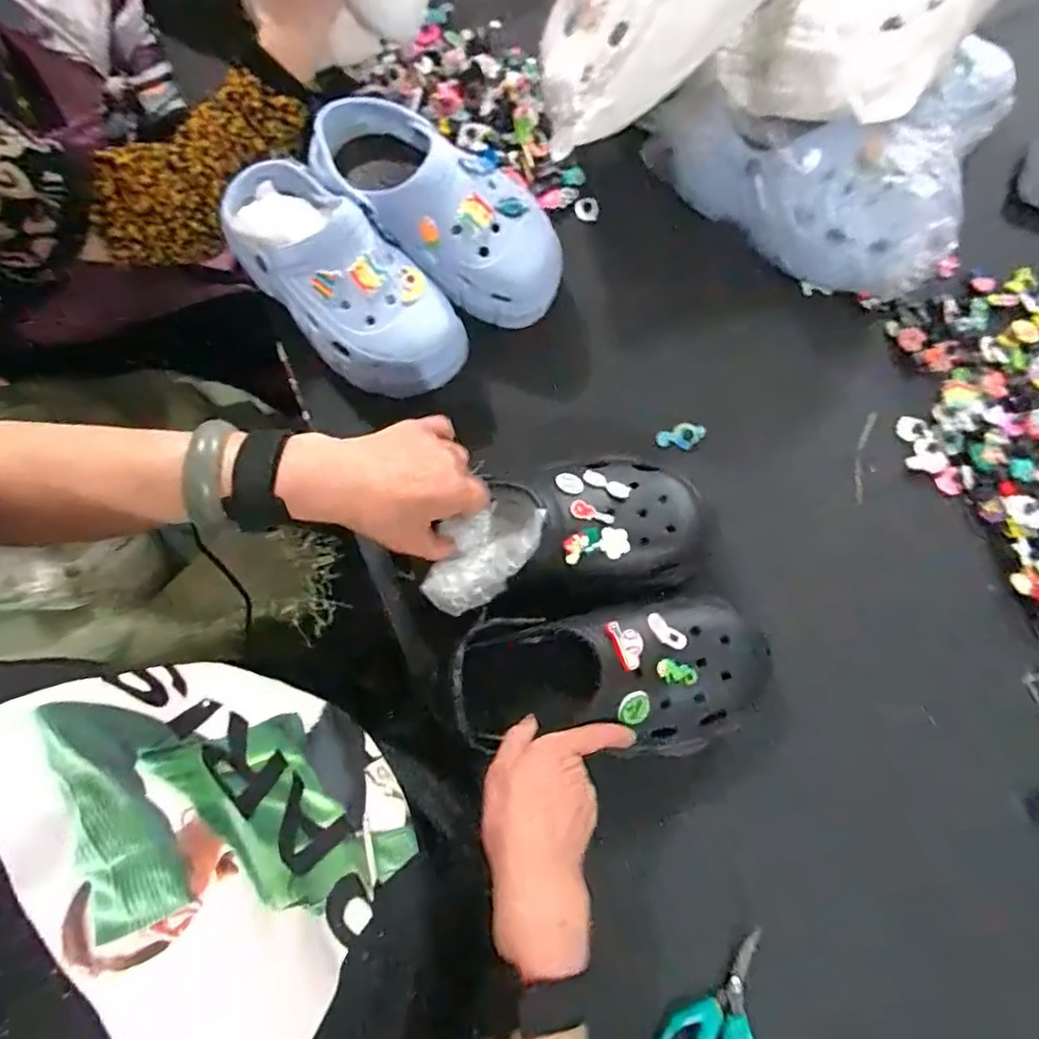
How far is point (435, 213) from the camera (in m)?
0.49
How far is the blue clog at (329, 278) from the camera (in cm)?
53.7
